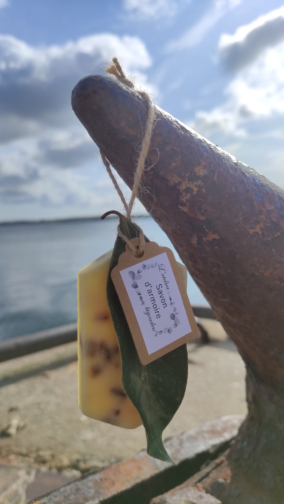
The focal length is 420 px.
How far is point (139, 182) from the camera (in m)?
0.21
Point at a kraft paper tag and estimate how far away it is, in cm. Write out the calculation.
Location: (154, 301)
Edge pixels: (134, 238), (167, 352)
Size in pixels = sqrt((167 - 134)^2 + (352 - 238)^2) = 119 px
Actual size: about 6.6 cm
Distance = focal length * actual size / size in pixels = 420 * 6.6 / 119 = 23.3 cm
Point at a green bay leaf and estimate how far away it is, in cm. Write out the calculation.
Location: (149, 378)
Edge pixels: (120, 218), (171, 460)
Size in pixels = sqrt((171 - 120)^2 + (460 - 218)^2) = 247 px
Actual size: about 13.6 cm
Distance = focal length * actual size / size in pixels = 420 * 13.6 / 247 = 23.1 cm
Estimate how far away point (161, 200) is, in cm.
22.3
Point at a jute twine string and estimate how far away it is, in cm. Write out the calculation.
Location: (141, 161)
Edge pixels: (115, 57), (136, 255)
Size in pixels = sqrt((136 - 115)^2 + (255 - 57)^2) = 199 px
Actual size: about 10.5 cm
Distance = focal length * actual size / size in pixels = 420 * 10.5 / 199 = 22.2 cm
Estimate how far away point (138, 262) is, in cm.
22.9
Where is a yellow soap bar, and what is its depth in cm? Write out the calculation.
Location: (102, 350)
Edge pixels: (94, 260), (108, 422)
Size in pixels = sqrt((108 - 94)^2 + (422 - 260)^2) = 163 px
Actual size: about 9.4 cm
Distance = focal length * actual size / size in pixels = 420 * 9.4 / 163 = 24.2 cm
